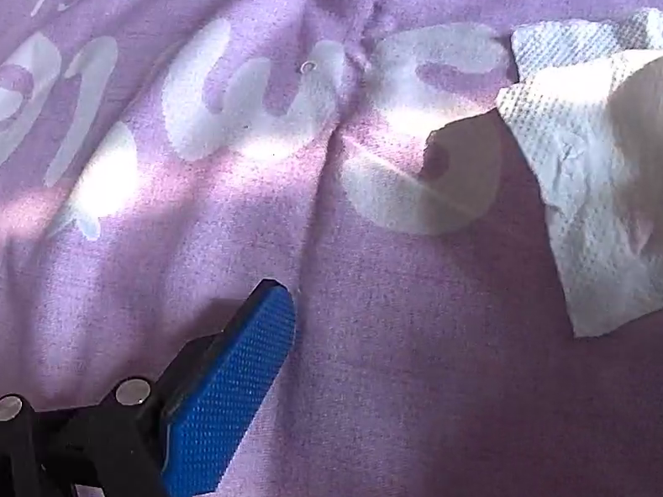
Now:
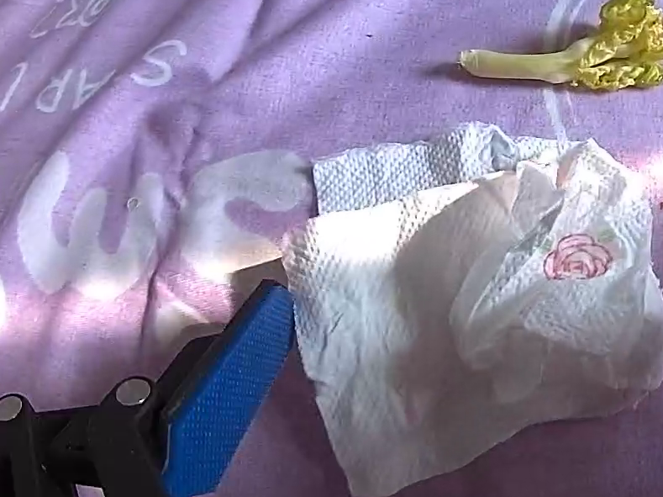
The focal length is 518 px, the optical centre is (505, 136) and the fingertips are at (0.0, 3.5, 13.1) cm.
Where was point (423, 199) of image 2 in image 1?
[629, 58]
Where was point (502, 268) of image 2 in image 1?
out of view
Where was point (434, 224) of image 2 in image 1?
[640, 77]
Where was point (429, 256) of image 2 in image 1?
[641, 102]
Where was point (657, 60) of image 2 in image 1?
out of view
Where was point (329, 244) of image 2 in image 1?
[550, 89]
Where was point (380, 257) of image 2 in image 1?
[598, 101]
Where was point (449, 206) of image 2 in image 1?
[652, 64]
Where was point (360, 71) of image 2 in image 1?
out of view
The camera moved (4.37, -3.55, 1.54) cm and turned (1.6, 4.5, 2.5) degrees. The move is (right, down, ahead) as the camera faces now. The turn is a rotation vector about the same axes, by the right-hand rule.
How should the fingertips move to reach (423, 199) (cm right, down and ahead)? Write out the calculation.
Same point in image 1: (629, 58)
Lens distortion: small
Without the rotation = (629, 58) rotated by (-1.6, -4.5, -2.5) degrees = (583, 69)
Parallax in x = 583 - 423 = 160 px
Pixels from centre = 583 - 505 = 78 px
Depth = (focal length * move right - pixels from centre * move ahead) / parallax = (518 * 4.37 - 78 * 1.54) / 160 = (2263.66 - 120.12) / 160 = 2143.54 / 160 = 13.4 cm
Right of the camera = (x - centre x) * depth / focal length = (423 - 505) * 13.4 / 518 = -2.1 cm
Down from the camera = (y - centre y) * depth / focal length = (199 - 136) * 13.4 / 518 = 1.6 cm
Offset = (right, down, depth) - fingertips = (-2.1, 1.6, 13.4) - (0.0, 3.5, 13.1) = (-2.1, -1.9, 0.3) cm
If I closed now, would that point be between the fingertips? maybe
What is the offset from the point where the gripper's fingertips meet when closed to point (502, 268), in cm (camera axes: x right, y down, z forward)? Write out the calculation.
Same point in image 1: out of view, so can't triangulate
Estimated depth ~ 10.7 cm
Right of the camera = (x - centre x) * depth / focal length = (502 - 505) * 10.7 / 518 = -0.1 cm
Down from the camera = (y - centre y) * depth / focal length = (268 - 136) * 10.7 / 518 = 2.7 cm
Offset = (right, down, depth) - fingertips = (-0.1, 2.7, 10.7) - (0.0, 3.5, 13.1) = (-0.1, -0.8, -2.4) cm
If I closed now, would that point be between the fingertips? maybe
